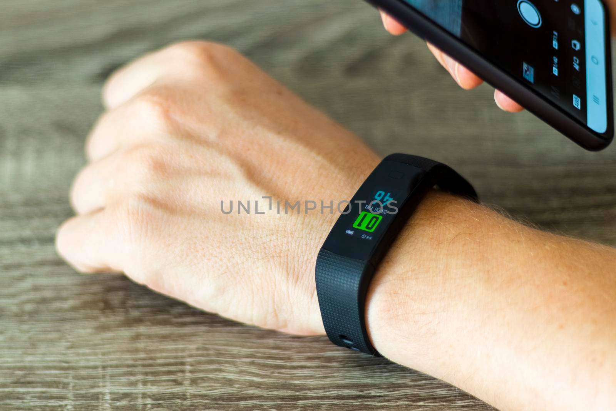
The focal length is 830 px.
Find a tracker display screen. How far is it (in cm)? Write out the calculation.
Pixel: (373, 210)
Edge pixels: (338, 254), (409, 166)
Apparent size = √((409 - 338)² + (254 - 166)²) = 113 px
Real size ≈ 3.7 cm
Distance = focal length · real size / apparent size = 830 · 3.7 / 113 = 27.2 cm
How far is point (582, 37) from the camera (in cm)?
31.5
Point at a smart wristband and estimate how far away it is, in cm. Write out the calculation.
Pixel: (372, 239)
Edge pixels: (325, 326), (419, 158)
Apparent size = √((419 - 325)² + (326 - 158)²) = 193 px
Real size ≈ 6.3 cm
Distance = focal length · real size / apparent size = 830 · 6.3 / 193 = 27.1 cm
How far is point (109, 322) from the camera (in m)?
0.298
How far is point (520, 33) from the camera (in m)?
0.287
